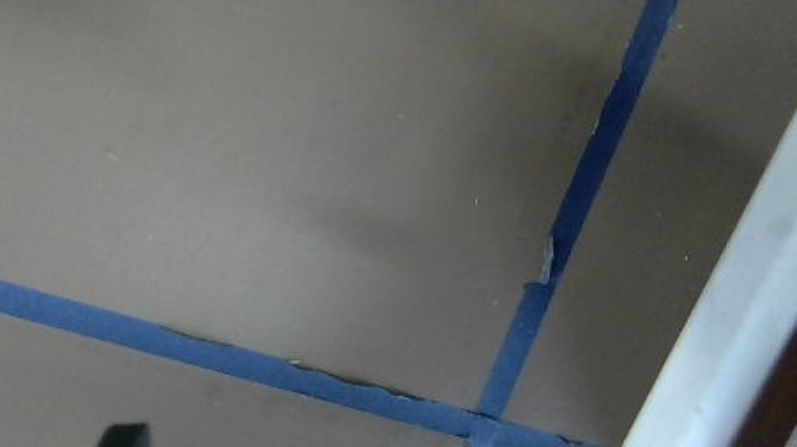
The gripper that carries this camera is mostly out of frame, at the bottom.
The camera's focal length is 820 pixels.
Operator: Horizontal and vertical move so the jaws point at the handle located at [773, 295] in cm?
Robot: right 4.9 centimeters, up 4.1 centimeters
